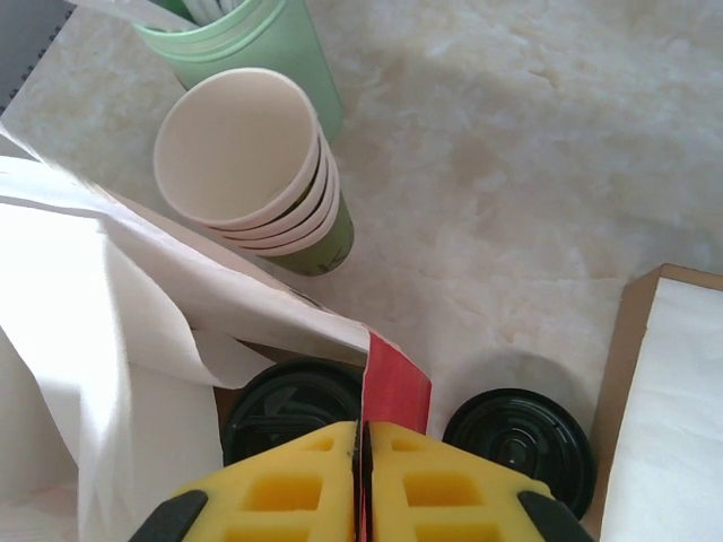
Let me know the depth of the round black plastic lid at (288, 408). Report lengths in centimetres. Format: JSON
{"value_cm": 23.6}
How far away from the viewer does the surface at (531, 80) sit in centimetres? Format: JSON
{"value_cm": 37.0}
Which one is more in the foreground, the surface at (559, 42) or the loose black plastic lid at (519, 446)? Format: JSON
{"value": "loose black plastic lid at (519, 446)"}
Which has more distance from the camera: the surface at (530, 355) or the surface at (341, 165)? Format: JSON
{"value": "surface at (341, 165)"}
What is the true 3D distance from the round black plastic lid at (288, 408) to the loose black plastic lid at (519, 446) in centimetres? Format: JSON
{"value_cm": 15.4}
